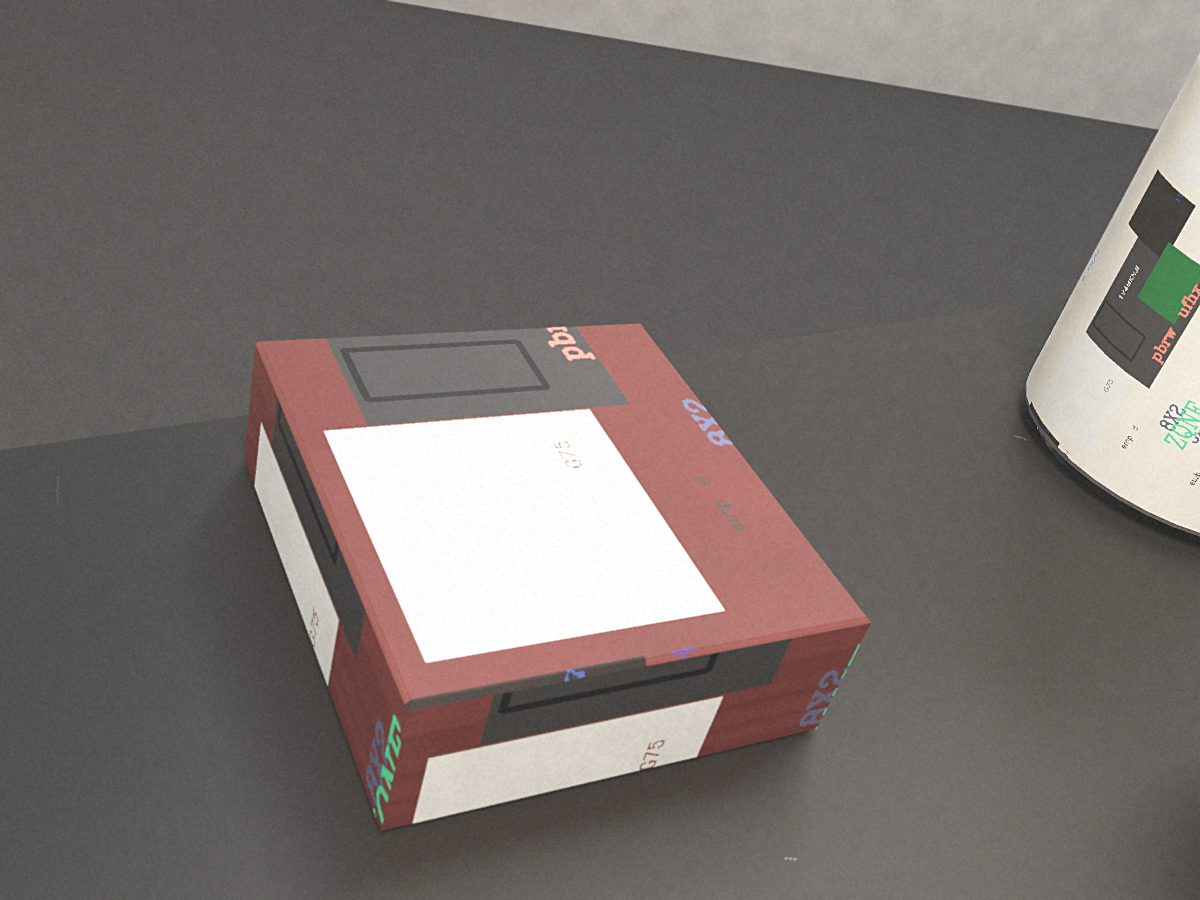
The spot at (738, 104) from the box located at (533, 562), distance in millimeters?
approx. 2445 mm

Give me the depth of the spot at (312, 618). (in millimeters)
approx. 201 mm

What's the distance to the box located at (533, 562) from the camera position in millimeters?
approx. 190 mm

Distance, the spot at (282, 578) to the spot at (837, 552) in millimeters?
approx. 108 mm

